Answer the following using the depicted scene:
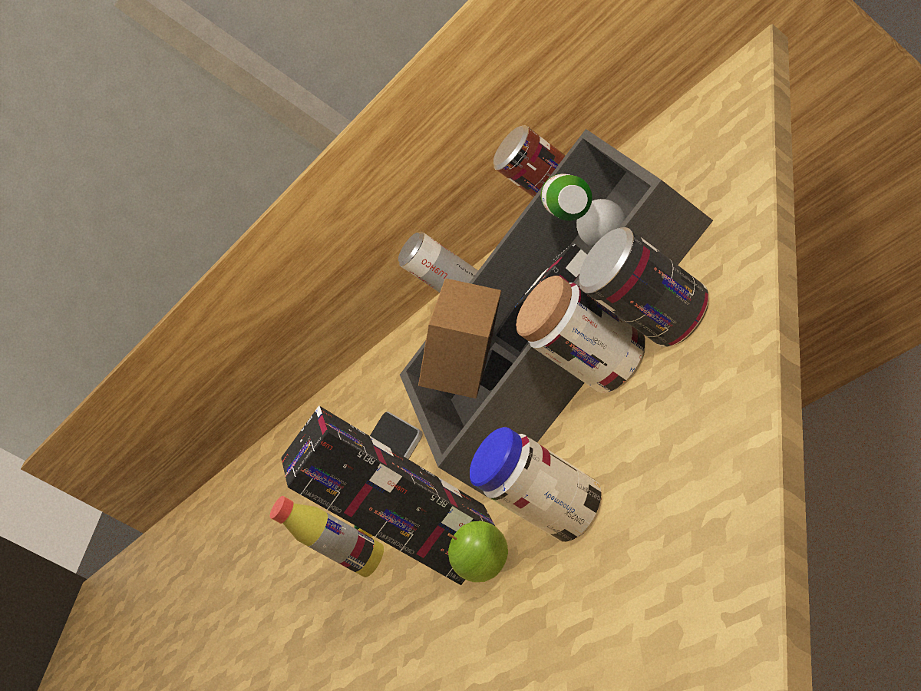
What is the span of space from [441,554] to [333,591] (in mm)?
321

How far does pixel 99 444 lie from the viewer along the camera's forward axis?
2.565 metres

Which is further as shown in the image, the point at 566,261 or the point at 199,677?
the point at 199,677

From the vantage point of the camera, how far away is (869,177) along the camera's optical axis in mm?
1769

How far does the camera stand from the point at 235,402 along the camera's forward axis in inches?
93.99

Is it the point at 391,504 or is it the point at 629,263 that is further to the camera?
the point at 391,504

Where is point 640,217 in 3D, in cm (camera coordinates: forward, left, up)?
(126.1, -18.4, 13.0)

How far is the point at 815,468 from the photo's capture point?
2.035 m

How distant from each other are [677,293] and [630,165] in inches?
8.35

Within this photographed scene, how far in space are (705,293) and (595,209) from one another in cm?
23.8

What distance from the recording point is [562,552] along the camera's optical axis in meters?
1.174

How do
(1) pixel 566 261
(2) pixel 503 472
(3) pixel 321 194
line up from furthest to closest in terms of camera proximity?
(3) pixel 321 194, (1) pixel 566 261, (2) pixel 503 472

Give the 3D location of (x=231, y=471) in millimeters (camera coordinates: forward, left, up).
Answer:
(2185, 405, -222)

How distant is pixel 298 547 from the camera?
5.680 ft

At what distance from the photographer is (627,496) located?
3.729ft

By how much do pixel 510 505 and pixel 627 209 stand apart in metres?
0.461

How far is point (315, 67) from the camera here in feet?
15.418
